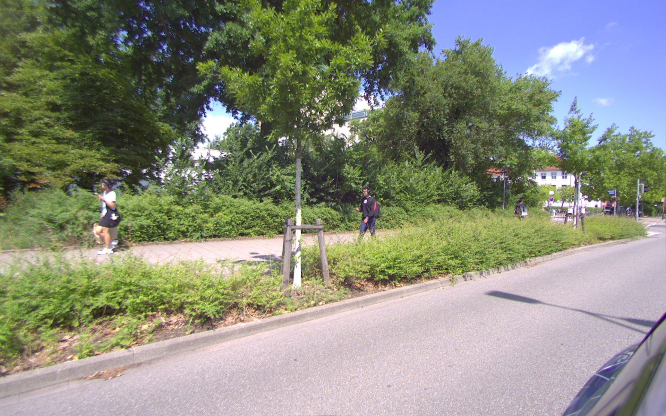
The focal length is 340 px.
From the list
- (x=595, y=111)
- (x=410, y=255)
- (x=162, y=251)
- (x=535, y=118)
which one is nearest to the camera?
(x=410, y=255)

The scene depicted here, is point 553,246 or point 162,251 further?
point 553,246

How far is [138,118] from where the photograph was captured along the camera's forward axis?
18376 millimetres

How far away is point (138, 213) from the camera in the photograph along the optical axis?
30.3 ft

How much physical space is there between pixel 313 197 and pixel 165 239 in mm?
5696

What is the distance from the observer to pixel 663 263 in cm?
937

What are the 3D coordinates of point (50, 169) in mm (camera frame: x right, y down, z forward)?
(-12098, -1446, 14982)

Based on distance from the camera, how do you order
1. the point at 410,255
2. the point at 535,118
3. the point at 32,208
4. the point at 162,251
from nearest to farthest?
1. the point at 410,255
2. the point at 162,251
3. the point at 32,208
4. the point at 535,118

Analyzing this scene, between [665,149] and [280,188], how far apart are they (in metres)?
56.6

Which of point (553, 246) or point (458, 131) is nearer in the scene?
point (553, 246)

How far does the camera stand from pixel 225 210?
35.0ft

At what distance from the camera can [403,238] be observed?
754 centimetres

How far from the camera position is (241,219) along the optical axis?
10.8m

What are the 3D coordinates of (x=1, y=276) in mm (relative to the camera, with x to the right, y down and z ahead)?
(-3543, 757, 3732)

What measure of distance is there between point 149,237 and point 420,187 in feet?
42.7

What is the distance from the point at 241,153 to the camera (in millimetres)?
14067

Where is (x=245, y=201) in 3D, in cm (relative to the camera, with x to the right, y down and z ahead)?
(-269, -7, 1112)

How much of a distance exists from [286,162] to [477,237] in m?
8.87

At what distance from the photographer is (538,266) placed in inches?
335

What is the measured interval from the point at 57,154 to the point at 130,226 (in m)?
9.41

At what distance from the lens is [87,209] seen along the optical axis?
885cm

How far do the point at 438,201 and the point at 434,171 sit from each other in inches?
68.8

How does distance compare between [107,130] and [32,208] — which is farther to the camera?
[107,130]
